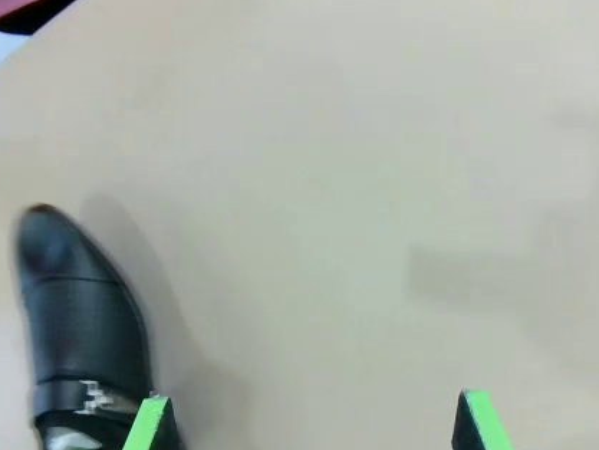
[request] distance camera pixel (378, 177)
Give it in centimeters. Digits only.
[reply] 36.1
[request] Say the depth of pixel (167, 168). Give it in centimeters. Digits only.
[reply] 41.7
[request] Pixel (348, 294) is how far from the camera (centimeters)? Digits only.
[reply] 37.0
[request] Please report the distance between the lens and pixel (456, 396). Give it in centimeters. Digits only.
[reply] 34.5
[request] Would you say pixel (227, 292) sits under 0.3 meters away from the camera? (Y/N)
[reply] N
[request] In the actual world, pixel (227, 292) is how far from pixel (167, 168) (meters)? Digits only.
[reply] 0.113
